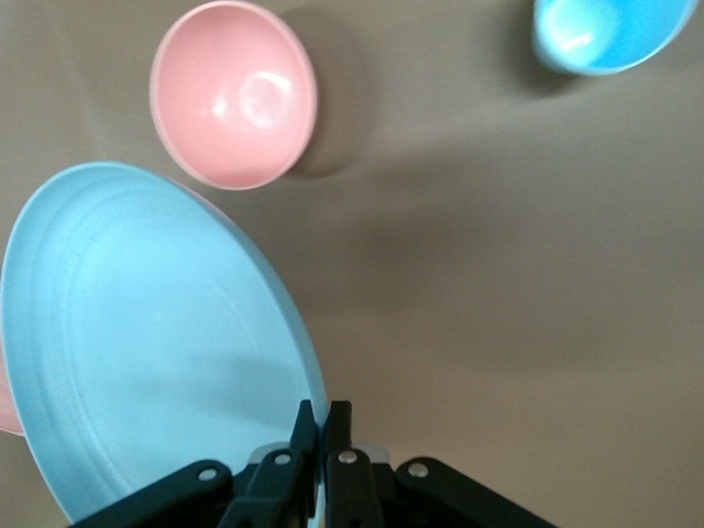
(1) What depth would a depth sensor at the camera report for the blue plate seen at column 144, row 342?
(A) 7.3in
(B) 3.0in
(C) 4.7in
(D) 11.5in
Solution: (A)
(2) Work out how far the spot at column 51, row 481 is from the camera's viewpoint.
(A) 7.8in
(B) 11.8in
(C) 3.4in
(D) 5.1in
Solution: (A)
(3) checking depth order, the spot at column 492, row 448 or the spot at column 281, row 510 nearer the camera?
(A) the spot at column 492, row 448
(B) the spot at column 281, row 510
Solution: (B)
